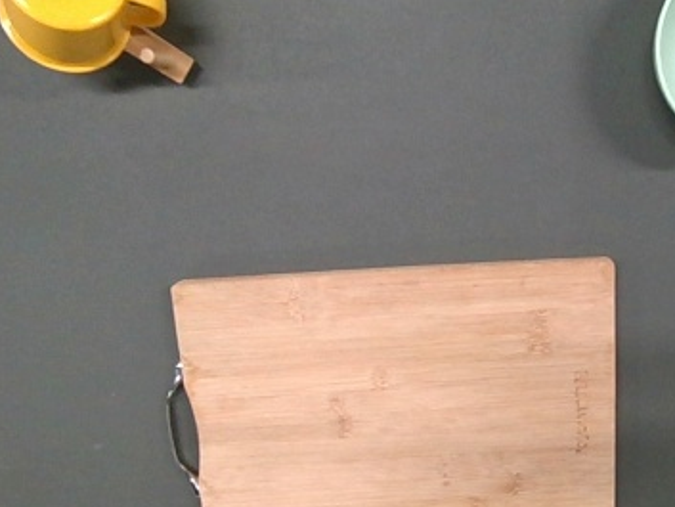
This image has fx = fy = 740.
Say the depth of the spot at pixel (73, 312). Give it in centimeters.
Looks like 60.0cm.
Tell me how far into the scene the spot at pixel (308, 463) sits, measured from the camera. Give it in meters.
Maybe 0.583m.
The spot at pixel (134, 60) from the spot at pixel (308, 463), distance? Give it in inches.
12.8in or so.
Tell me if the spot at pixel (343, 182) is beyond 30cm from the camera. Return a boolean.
true
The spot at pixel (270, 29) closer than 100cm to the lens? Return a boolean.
true
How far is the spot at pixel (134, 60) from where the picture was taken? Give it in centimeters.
About 56.6cm from the camera.
